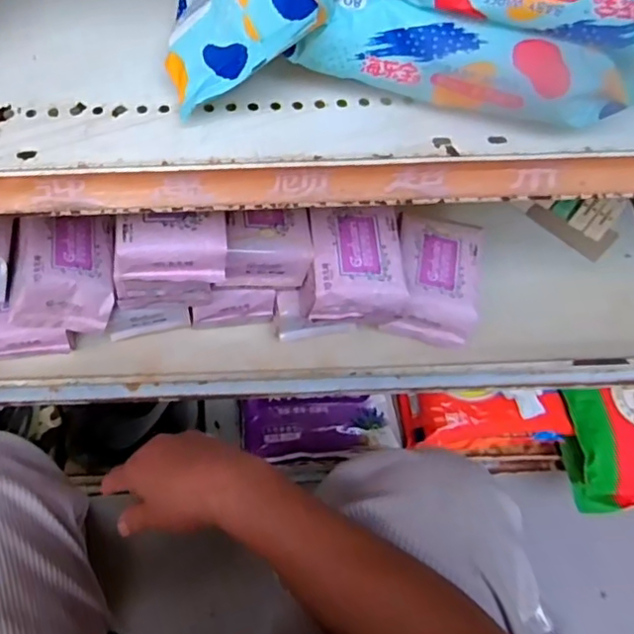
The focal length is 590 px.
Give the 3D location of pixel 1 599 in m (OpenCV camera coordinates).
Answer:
(-0.244, 0.216, 0.456)

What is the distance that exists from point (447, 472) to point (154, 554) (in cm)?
58.1

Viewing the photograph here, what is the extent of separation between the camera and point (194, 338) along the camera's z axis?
0.595 m

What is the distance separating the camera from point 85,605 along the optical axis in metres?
0.520

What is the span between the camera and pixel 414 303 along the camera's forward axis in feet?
1.825

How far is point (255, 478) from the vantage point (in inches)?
16.59

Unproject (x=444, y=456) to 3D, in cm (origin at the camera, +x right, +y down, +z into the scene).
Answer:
(9.2, 10.1, 49.2)

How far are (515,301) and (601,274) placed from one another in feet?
0.307

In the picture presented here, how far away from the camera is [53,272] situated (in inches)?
17.34

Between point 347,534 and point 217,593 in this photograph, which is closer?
point 347,534

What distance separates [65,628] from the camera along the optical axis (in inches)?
19.42

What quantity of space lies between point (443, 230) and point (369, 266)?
0.128 m

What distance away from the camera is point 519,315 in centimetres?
66.4

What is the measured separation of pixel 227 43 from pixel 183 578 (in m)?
0.808

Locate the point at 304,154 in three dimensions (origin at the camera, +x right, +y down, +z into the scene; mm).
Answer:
(-7, -87, 307)

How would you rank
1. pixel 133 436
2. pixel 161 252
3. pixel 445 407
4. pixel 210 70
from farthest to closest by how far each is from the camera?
pixel 445 407
pixel 133 436
pixel 161 252
pixel 210 70

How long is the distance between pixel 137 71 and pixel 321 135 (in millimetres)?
114

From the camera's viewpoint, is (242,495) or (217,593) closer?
(242,495)

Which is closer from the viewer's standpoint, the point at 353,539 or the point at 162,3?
the point at 162,3

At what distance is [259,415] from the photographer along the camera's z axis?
0.815 m

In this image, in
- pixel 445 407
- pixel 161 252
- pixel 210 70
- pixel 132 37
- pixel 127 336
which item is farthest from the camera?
pixel 445 407

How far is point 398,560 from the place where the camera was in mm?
427

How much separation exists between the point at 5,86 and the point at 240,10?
0.151 metres
